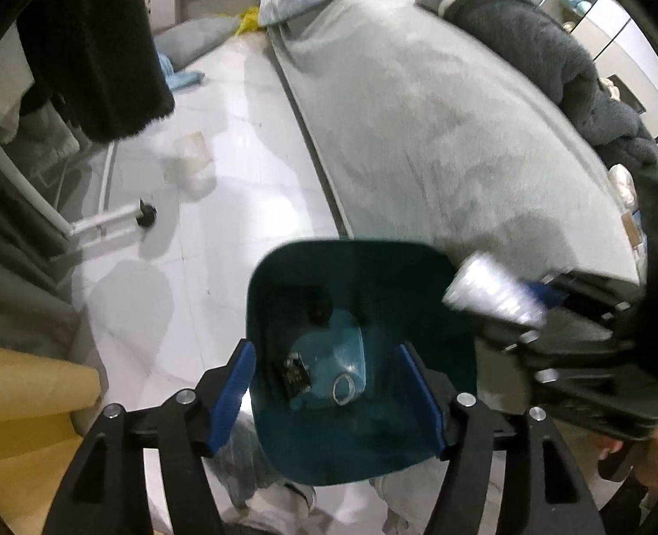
> Which sits closer to the camera, pixel (232,181) or pixel (226,327), in this frame?
(a) pixel (226,327) (b) pixel (232,181)
a
> How far back from the lens is pixel (470,210)?
(a) 0.629 m (b) 0.445 m (c) 0.315 m (d) 0.223 m
d
> Where along the depth axis is pixel (168,332), counting from the camera?
(a) 1.495 m (b) 0.805 m (c) 0.233 m (d) 0.433 m
d
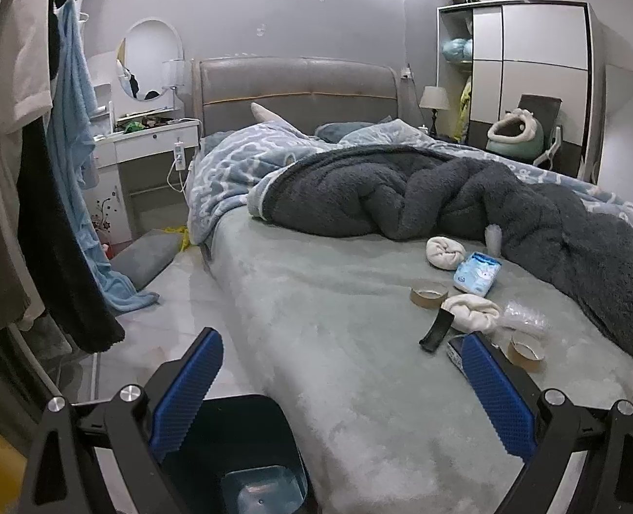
> Which sits closer to the camera, pixel (584,297) or pixel (398,63), in this frame?
(a) pixel (398,63) (b) pixel (584,297)
b
> How far back from the lens is pixel (404,84)?
(a) 2.150 m (b) 4.847 m (c) 3.228 m
a
> Where along the depth axis is pixel (169,132), counting from the camera?
(a) 3.473 m (b) 0.852 m (c) 2.174 m (d) 1.361 m
d
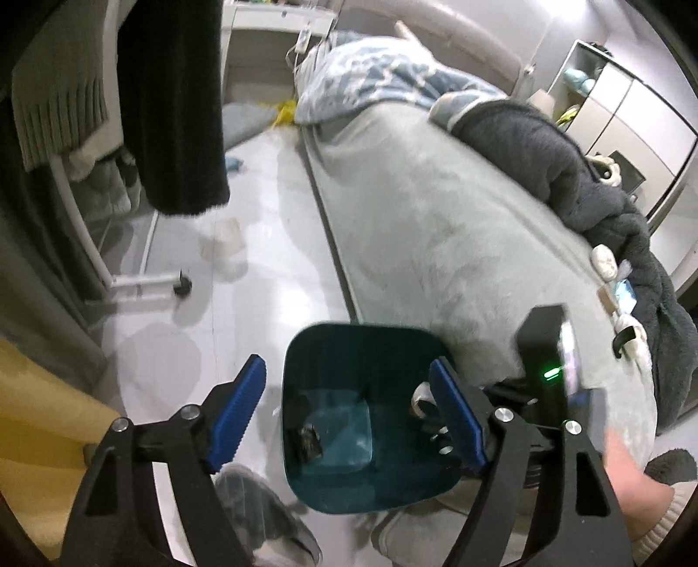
> Which sits closer to the camera, pixel (379,153) or pixel (248,250), in this frame?
(a) pixel (379,153) (b) pixel (248,250)
a
> How far back from the lens is pixel (553,315)?
(a) 0.141 m (b) 0.299 m (c) 0.635 m
a
> Where along the depth axis is pixel (330,302), counting from the camera?
(a) 0.679 m (b) 1.238 m
a
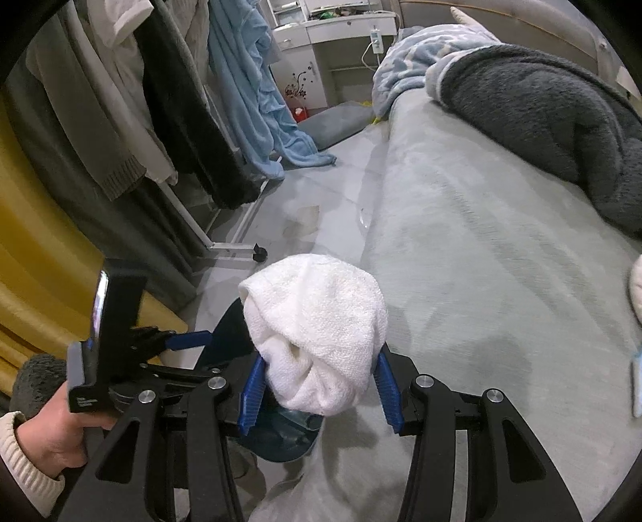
> Which sits closer to the camera, pixel (215,208) or pixel (124,343), in this frame?
(a) pixel (215,208) (b) pixel (124,343)
b
> How far back from the lens is pixel (288,347)?
(a) 0.044 m (b) 0.091 m (c) 0.188 m
b
> Where along the depth axis is pixel (319,139), counting from the camera?
(a) 0.594 m (b) 1.098 m
b
